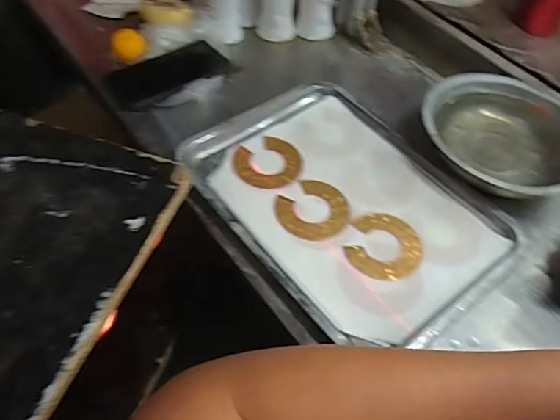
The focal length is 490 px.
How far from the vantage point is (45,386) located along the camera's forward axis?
35.0 centimetres

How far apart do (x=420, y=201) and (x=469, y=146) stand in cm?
12.4

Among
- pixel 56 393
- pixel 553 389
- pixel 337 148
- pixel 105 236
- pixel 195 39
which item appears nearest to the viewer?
pixel 553 389

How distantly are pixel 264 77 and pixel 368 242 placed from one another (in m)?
0.383

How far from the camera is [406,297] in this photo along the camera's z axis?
49.0cm

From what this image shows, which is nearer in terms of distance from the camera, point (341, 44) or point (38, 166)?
point (38, 166)

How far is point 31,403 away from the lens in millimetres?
344

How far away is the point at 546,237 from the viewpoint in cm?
55.8

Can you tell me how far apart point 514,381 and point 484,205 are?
1.071 feet

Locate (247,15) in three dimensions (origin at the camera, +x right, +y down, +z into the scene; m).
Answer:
(-0.050, -0.301, 0.757)

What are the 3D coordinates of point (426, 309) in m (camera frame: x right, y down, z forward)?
(0.143, 0.097, 0.480)

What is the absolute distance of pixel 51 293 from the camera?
391 mm

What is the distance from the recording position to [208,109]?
0.652m

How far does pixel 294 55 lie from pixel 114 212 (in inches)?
18.51

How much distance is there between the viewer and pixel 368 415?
0.265m

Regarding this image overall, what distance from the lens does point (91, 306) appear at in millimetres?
386

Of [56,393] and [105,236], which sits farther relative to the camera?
[105,236]

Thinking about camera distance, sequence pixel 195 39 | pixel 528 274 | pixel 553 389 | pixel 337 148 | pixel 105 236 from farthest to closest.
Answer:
pixel 195 39 > pixel 337 148 > pixel 528 274 > pixel 105 236 > pixel 553 389

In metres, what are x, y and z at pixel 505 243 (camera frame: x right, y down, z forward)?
(0.243, 0.036, 0.528)

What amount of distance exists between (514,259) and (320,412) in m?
0.347

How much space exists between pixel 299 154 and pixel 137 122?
20.5 centimetres

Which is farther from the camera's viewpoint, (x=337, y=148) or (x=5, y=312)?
(x=337, y=148)

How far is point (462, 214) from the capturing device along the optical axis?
0.552 meters
